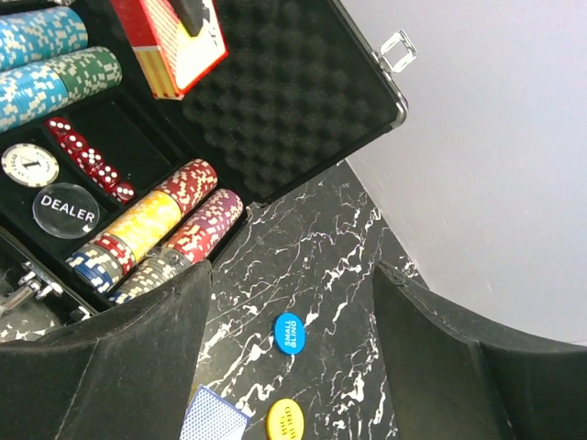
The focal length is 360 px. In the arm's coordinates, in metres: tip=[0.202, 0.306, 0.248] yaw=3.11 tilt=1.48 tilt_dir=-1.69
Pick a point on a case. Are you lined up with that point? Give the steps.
Case: at (303, 93)
Going straight down, the gripper lands at: (100, 359)
Offset right in the image ~ 0.065 m
Offset up in the image ~ 0.227 m
Image right, in the arm's axes = (cos(yaw), sin(yaw)) = (cos(3.11), sin(3.11)) = (-1.000, 0.032)
Image up, in the arm's axes = (-sin(yaw), cos(yaw)) = (-0.032, -1.000)
Move = offset right * image right + offset up * image up = 0.065 * (-1.000, 0.032) + 0.227 * (-0.032, -1.000) = (-0.072, -0.225) m
Goal = tip + move = (0.202, 0.306) + (-0.072, -0.225) = (0.130, 0.081) m
Length of the move = sqrt((-0.072)**2 + (-0.225)**2) = 0.236 m
Lined up (within 0.02 m)? 0.236 >= 0.02, so no
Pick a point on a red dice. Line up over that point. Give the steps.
Red dice: at (105, 174)
Going straight down, the gripper lands at: (100, 359)
Offset right in the image ~ -0.048 m
Offset up in the image ~ 0.150 m
Image right, in the arm's axes = (cos(yaw), sin(yaw)) = (cos(3.11), sin(3.11)) = (-1.000, 0.032)
Image up, in the arm's axes = (-sin(yaw), cos(yaw)) = (-0.032, -1.000)
Move = offset right * image right + offset up * image up = -0.048 * (-1.000, 0.032) + 0.150 * (-0.032, -1.000) = (0.043, -0.152) m
Goal = tip + move = (0.202, 0.306) + (0.043, -0.152) = (0.245, 0.154) m
Length of the move = sqrt(0.043**2 + (-0.152)**2) = 0.158 m
Lined up before moving (within 0.02 m)? 0.158 >= 0.02, so no
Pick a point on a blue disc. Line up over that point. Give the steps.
Blue disc: at (288, 330)
Going straight down, the gripper lands at: (100, 359)
Offset right in the image ~ 0.207 m
Offset up in the image ~ 0.068 m
Image right, in the arm's axes = (cos(yaw), sin(yaw)) = (cos(3.11), sin(3.11)) = (-1.000, 0.032)
Image up, in the arm's axes = (-sin(yaw), cos(yaw)) = (-0.032, -1.000)
Move = offset right * image right + offset up * image up = 0.207 * (-1.000, 0.032) + 0.068 * (-0.032, -1.000) = (-0.209, -0.061) m
Goal = tip + move = (0.202, 0.306) + (-0.209, -0.061) = (-0.007, 0.245) m
Length of the move = sqrt((-0.209)**2 + (-0.061)**2) = 0.218 m
Lined up before moving (within 0.02 m)? 0.218 >= 0.02, so no
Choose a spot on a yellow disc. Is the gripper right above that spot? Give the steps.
Yellow disc: at (286, 416)
Going straight down, the gripper lands at: (100, 359)
Offset right in the image ~ 0.209 m
Offset up in the image ~ -0.027 m
Image right, in the arm's axes = (cos(yaw), sin(yaw)) = (cos(3.11), sin(3.11)) = (-1.000, 0.032)
Image up, in the arm's axes = (-sin(yaw), cos(yaw)) = (-0.032, -1.000)
Move = offset right * image right + offset up * image up = 0.209 * (-1.000, 0.032) + (-0.027) * (-0.032, -1.000) = (-0.208, 0.034) m
Goal = tip + move = (0.202, 0.306) + (-0.208, 0.034) = (-0.006, 0.340) m
Length of the move = sqrt((-0.208)**2 + 0.034**2) = 0.211 m
Lined up (within 0.02 m)? 0.211 >= 0.02, so no
